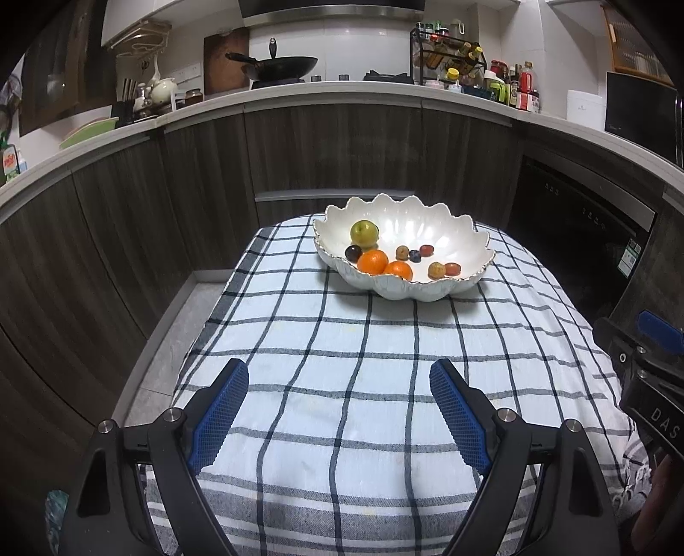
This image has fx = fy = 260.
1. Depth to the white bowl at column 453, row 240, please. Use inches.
17.2 in
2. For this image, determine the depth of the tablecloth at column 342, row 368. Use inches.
10.8 in
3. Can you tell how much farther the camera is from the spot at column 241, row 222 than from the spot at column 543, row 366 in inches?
27.9 in
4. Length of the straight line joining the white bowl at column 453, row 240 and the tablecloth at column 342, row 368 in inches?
12.3 in
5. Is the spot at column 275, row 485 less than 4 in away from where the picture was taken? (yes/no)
no
